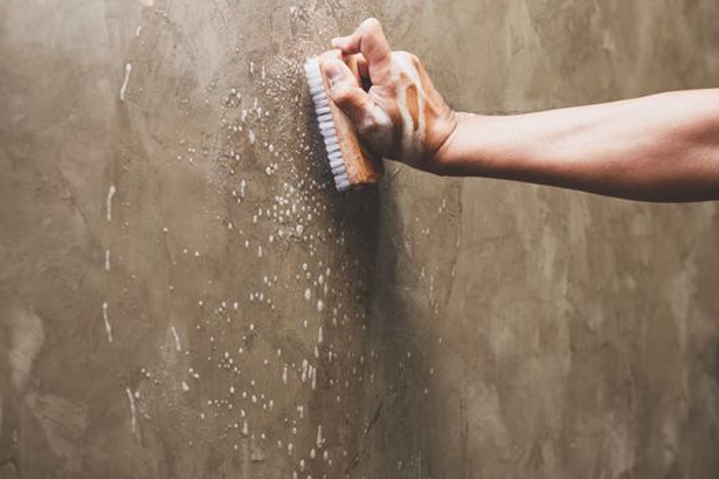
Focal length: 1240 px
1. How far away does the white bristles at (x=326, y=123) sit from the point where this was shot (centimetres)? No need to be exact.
122 cm
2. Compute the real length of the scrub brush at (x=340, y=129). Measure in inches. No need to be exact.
5 in
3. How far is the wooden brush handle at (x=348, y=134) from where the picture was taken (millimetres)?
1211 mm
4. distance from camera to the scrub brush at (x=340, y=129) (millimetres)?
1211 mm
